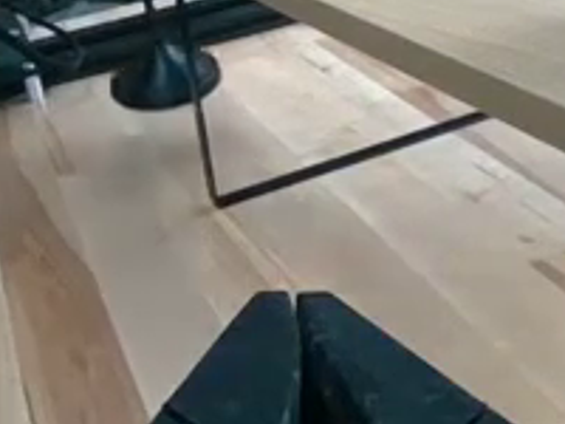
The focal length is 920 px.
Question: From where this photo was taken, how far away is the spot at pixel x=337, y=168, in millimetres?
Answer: 522 millimetres

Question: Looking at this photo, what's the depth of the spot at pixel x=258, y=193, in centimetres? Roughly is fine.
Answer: 51 centimetres

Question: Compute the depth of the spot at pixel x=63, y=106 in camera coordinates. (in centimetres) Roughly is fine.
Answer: 67 centimetres

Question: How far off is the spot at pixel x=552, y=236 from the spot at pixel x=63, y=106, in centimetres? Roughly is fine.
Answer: 39 centimetres

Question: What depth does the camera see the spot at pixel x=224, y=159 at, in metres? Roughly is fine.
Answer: 0.55 metres

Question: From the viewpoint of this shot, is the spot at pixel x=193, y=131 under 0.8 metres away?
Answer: yes

